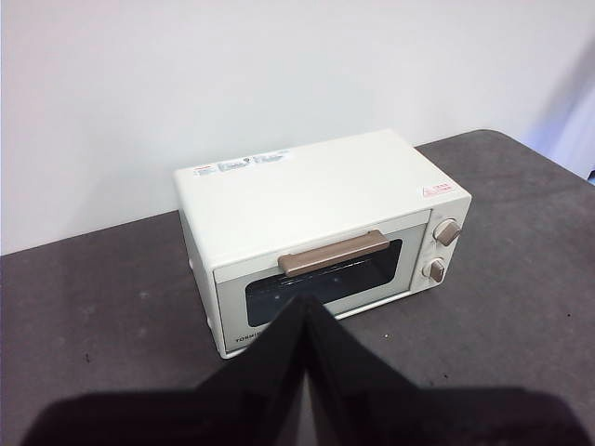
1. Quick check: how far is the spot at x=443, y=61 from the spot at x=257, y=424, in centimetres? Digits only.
98.4
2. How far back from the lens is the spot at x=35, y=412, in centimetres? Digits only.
52.5
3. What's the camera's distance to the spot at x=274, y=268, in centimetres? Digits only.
49.5
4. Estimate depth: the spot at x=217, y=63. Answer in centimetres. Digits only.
69.0
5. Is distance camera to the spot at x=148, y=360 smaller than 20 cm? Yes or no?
No.
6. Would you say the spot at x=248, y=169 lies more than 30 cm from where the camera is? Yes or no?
Yes.
